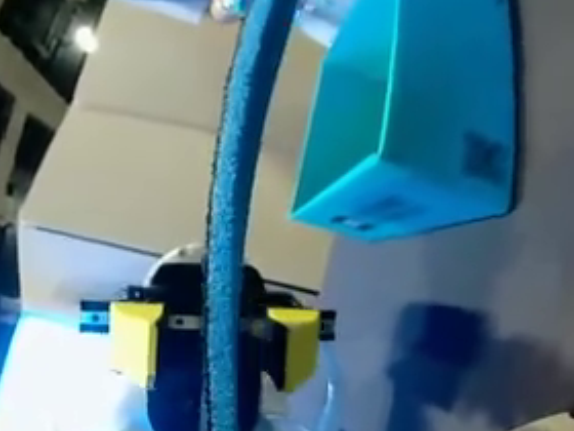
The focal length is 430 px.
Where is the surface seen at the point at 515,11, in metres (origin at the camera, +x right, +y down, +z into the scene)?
(0.260, -0.237, 0.399)

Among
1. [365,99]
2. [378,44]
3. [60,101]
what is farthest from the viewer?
[60,101]

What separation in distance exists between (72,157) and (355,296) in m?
1.655

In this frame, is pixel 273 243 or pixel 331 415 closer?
pixel 331 415

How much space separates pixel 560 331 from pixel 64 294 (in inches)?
79.28

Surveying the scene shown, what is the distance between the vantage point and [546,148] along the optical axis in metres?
0.331

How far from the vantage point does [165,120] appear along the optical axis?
2.029 meters

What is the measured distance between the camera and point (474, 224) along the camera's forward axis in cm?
42.3

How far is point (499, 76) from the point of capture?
1.255 ft

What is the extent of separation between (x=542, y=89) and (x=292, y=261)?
1.589 meters

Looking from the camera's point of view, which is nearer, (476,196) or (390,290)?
(476,196)

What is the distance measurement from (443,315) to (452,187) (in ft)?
0.487

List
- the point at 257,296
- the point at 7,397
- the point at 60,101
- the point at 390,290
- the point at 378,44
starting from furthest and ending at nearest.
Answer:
the point at 60,101, the point at 7,397, the point at 378,44, the point at 390,290, the point at 257,296

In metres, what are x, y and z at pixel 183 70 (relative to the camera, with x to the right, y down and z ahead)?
(-0.497, -0.743, 2.054)

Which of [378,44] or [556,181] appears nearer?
[556,181]

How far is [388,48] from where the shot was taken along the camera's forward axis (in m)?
0.648

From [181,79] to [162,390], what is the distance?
80.28 inches

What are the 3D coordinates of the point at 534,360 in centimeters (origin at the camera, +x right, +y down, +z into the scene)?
(19.5, 10.1, 28.1)

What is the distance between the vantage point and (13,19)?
372.9cm

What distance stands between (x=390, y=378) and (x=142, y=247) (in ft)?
4.785

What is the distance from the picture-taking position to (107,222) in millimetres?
1761

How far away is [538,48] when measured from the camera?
357 mm

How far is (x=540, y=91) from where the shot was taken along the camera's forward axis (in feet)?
1.141
